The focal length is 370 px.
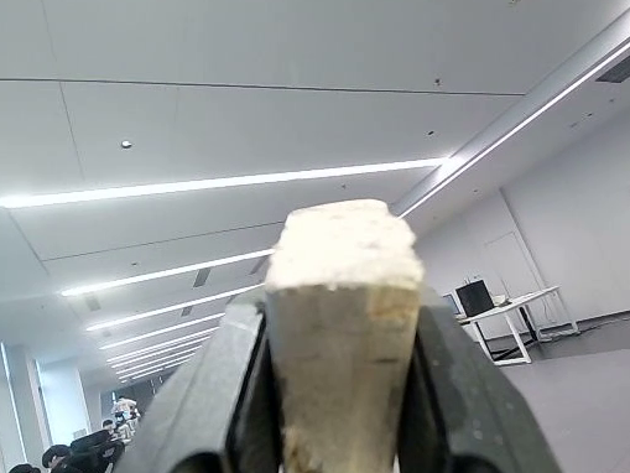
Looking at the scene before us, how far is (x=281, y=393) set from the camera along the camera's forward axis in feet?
0.22

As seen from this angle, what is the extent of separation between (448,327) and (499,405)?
0.02 meters

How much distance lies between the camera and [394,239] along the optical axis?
0.07 meters

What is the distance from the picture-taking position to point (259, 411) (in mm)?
64

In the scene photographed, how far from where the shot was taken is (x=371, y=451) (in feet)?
0.23

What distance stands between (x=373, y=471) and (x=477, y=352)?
32 millimetres

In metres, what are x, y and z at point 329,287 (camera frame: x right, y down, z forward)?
(0.002, 0.009, 0.062)

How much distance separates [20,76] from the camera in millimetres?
1762

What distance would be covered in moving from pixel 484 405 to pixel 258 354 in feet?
0.13

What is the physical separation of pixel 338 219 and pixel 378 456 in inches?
1.88

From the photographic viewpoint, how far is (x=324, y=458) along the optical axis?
0.07m

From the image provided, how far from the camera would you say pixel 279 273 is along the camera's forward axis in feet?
0.21

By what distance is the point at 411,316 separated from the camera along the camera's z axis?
0.207 ft

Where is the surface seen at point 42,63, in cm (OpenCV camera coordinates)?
(-115.8, -73.3, 174.3)

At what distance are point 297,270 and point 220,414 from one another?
0.083ft

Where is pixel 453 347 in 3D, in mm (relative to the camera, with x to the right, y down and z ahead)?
(25, 20, 64)

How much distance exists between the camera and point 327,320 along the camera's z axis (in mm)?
63
